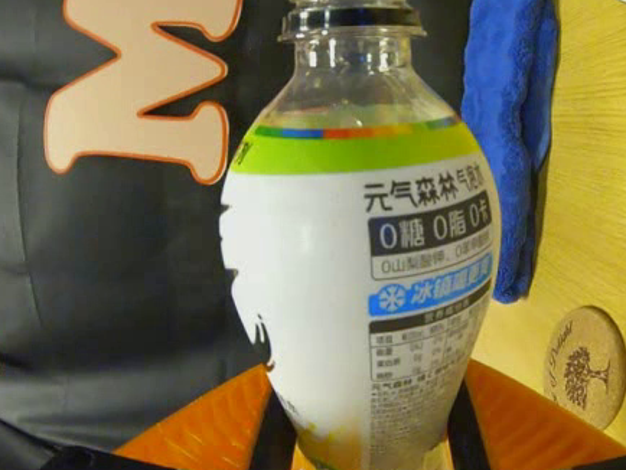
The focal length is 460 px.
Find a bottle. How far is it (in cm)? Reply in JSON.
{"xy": [358, 195], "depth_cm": 7.2}
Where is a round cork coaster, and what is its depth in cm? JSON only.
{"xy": [583, 371], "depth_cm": 21.9}
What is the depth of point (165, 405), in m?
0.60
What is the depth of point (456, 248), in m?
0.08
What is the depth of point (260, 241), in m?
0.08
